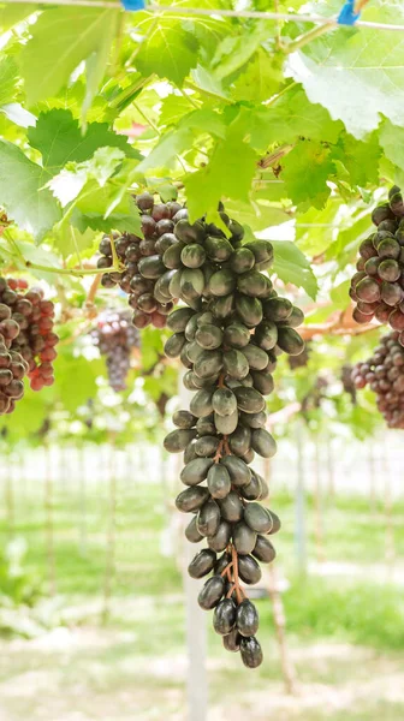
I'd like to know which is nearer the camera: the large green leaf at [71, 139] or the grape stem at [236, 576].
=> grape stem
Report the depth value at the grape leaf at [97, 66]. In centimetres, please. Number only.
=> 80.6
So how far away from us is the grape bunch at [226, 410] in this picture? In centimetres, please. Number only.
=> 87.7
